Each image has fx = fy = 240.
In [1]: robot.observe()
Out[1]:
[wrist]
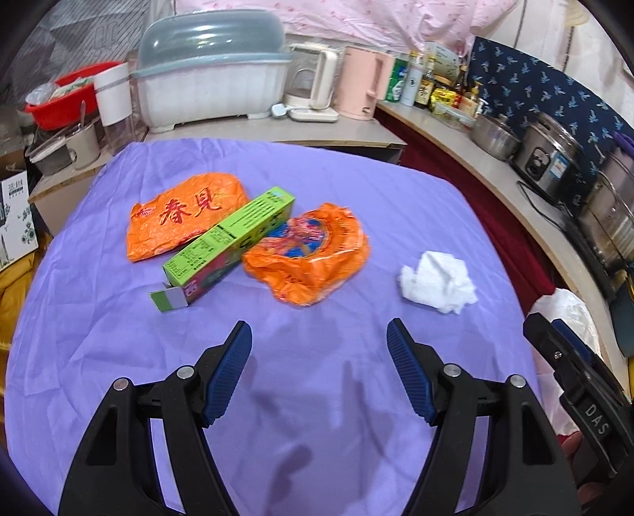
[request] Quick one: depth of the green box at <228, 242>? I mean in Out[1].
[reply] 0.195m
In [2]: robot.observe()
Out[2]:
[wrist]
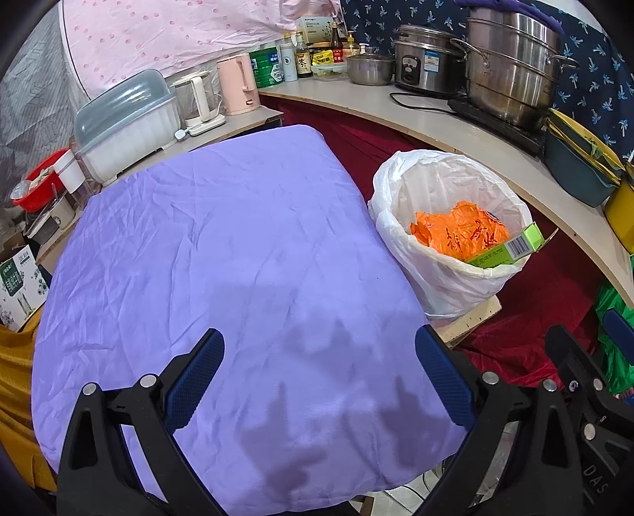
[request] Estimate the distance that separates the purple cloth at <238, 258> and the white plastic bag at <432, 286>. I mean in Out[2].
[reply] 0.239m
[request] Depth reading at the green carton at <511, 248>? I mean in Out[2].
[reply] 0.214m
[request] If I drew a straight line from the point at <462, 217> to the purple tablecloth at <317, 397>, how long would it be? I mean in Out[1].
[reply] 0.379m
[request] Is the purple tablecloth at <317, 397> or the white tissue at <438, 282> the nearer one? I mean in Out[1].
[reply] The purple tablecloth
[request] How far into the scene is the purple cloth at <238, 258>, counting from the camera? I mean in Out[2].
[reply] 0.294m
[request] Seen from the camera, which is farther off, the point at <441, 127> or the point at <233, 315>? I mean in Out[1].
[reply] The point at <441, 127>
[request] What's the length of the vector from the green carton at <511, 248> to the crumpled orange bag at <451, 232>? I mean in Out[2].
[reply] 0.110m
